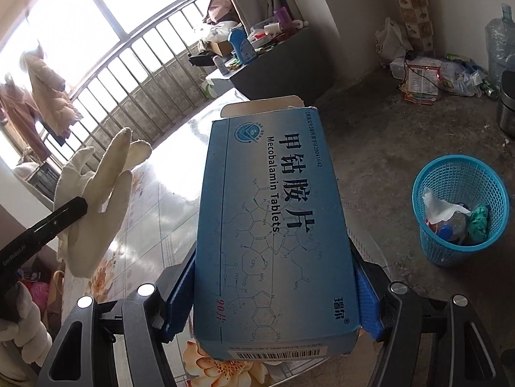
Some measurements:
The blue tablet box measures 0.067 m across.
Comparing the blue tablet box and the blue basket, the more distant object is the blue basket.
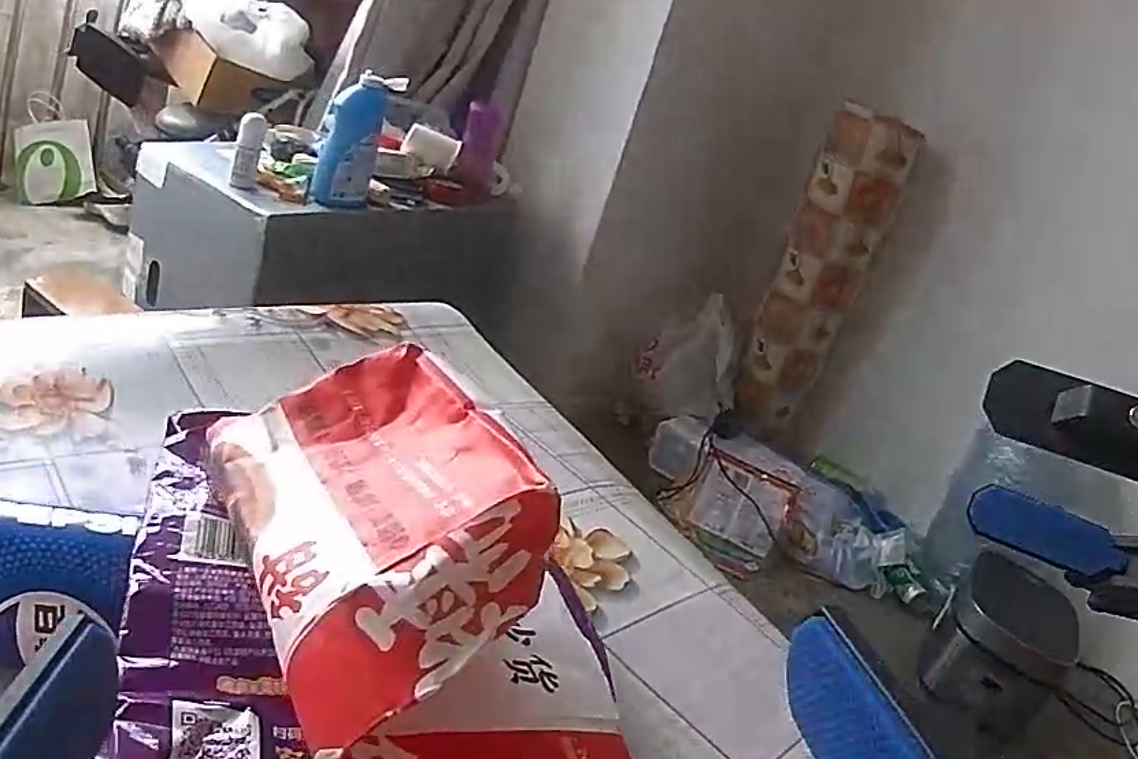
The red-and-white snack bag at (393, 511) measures 0.079 m across.
